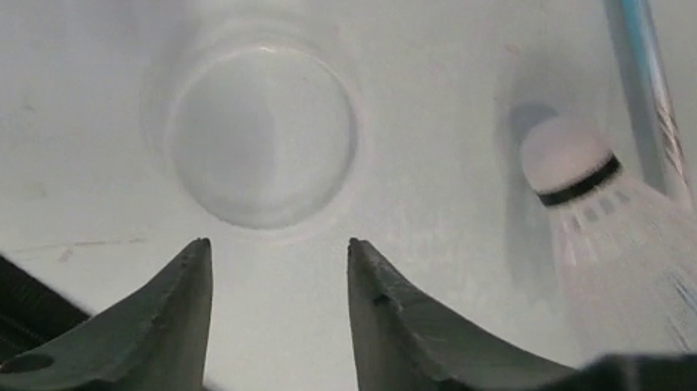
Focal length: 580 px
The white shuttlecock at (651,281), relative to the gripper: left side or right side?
right

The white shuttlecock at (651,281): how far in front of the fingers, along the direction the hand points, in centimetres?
2.9 cm

